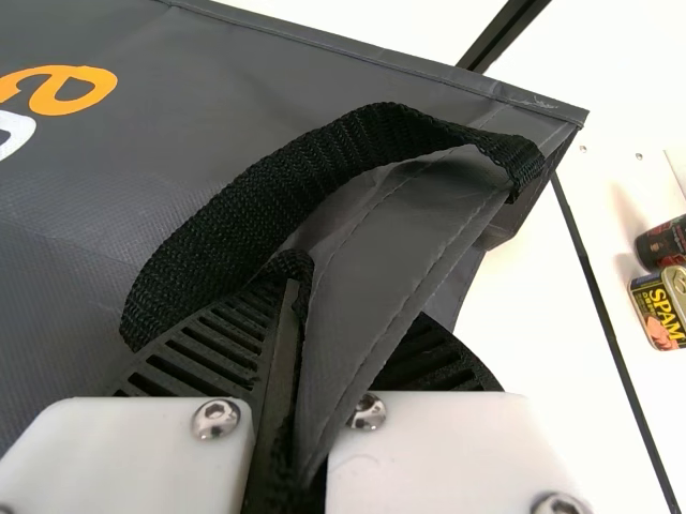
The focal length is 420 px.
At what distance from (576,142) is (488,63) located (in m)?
0.248

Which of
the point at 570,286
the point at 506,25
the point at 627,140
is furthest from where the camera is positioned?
the point at 627,140

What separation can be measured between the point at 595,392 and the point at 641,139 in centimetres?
42.0

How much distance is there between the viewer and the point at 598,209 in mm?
557

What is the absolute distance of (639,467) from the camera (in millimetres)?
430

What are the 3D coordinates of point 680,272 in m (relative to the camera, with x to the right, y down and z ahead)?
(0.391, 0.026, 0.480)

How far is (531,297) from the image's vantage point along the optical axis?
454mm

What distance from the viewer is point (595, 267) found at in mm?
514

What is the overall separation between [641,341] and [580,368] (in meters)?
0.117

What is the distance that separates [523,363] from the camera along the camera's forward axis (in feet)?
1.374

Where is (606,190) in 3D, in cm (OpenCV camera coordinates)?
(36.8, -8.4, 58.0)

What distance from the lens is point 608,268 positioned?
52.3 centimetres

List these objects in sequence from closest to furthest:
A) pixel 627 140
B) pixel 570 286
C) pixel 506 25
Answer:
pixel 506 25 → pixel 570 286 → pixel 627 140

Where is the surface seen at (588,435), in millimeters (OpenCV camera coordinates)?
(250, 188, 421)

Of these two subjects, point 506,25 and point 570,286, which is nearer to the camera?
point 506,25

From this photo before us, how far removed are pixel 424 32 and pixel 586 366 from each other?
1.258ft

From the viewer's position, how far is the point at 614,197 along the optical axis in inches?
22.90

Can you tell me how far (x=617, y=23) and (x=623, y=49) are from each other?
47mm

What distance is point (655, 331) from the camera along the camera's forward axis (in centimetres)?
48.8

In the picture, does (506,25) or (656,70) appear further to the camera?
(656,70)

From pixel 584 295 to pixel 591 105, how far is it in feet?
0.802

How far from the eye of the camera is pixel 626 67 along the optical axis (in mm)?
472
